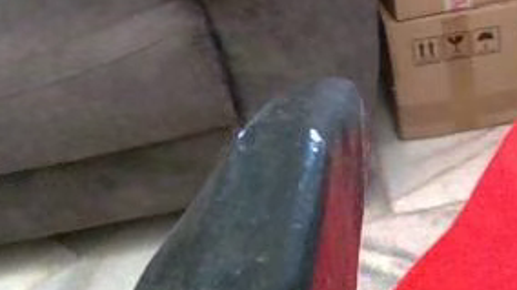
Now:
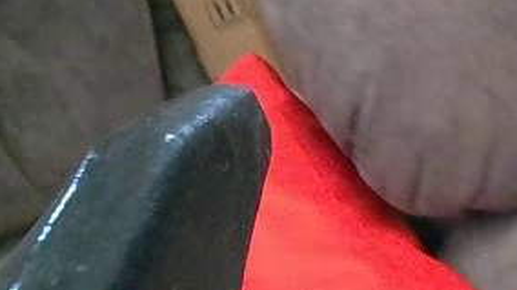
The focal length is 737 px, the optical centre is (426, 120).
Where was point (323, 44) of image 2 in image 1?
out of view
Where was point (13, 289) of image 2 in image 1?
on the gripper
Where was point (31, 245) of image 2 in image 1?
on the gripper
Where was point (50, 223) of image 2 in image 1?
on the gripper
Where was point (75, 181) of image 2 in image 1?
on the gripper
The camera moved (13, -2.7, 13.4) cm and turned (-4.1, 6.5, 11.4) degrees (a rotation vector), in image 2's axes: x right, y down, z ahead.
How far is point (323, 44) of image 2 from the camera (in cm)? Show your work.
Match in image 1: out of view, so can't triangulate
Depth by eye ≈ 32.4 cm
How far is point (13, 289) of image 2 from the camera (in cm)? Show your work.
Match in image 1: it moves with the camera, so can't triangulate
Depth by eye ≈ 6.0 cm
